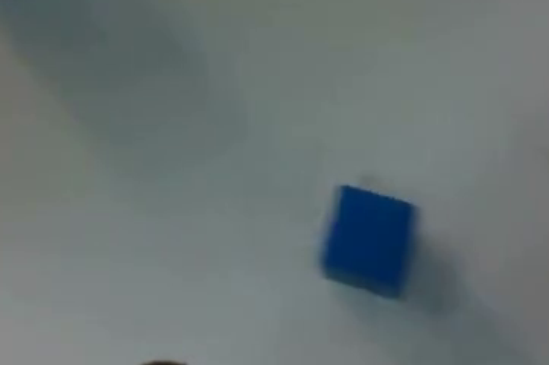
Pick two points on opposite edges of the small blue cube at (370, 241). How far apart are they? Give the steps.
Physical size ≈ 3.0 cm
Edges: (327, 230), (412, 253)
Size in the image = √((412 - 327)² + (253 - 230)²) = 88 px
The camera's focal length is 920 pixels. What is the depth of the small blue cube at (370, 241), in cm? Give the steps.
Distance = focal length · physical size / size in the image = 920 · 3.0 / 88 = 31.4 cm
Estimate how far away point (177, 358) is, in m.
0.341
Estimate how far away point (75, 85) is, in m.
0.381
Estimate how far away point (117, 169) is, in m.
0.368
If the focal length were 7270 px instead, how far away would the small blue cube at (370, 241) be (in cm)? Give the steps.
Distance = focal length · physical size / size in the image = 7270 · 3.0 / 88 = 247.8 cm
